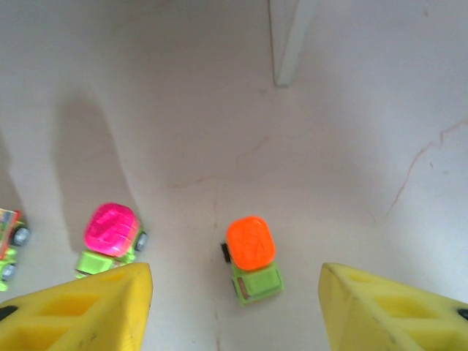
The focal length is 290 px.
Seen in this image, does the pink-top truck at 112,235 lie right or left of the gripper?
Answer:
left
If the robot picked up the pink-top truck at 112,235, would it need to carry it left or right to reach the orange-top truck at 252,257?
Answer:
right
